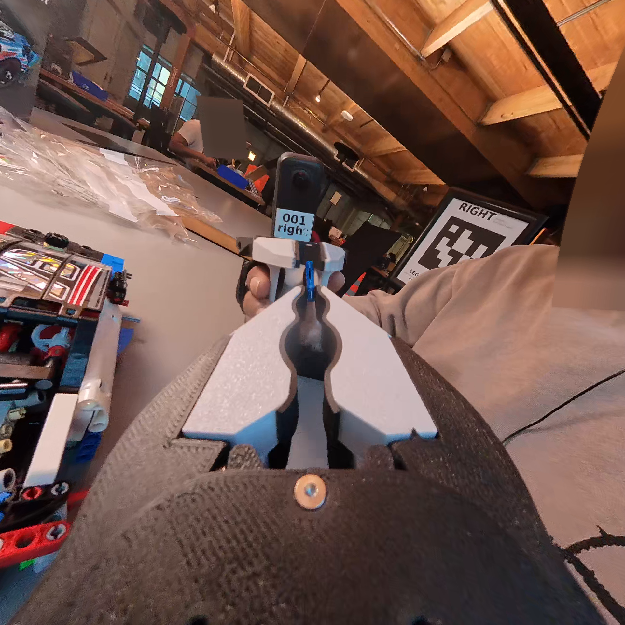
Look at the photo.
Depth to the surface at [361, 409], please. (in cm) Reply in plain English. The surface at [361, 409] sits 7.0 cm from the camera.
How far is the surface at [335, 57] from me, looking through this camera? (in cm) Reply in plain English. The distance between the camera and the surface at [335, 57] comes out to 349.8 cm.
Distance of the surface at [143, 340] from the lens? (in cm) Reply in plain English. From where the picture was taken, the surface at [143, 340] is about 24.2 cm away.
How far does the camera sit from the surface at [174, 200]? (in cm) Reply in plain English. The range from the camera to the surface at [174, 200] is 54.9 cm.
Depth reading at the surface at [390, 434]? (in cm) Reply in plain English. Relative to the camera, the surface at [390, 434] sits at a depth of 6.4 cm.
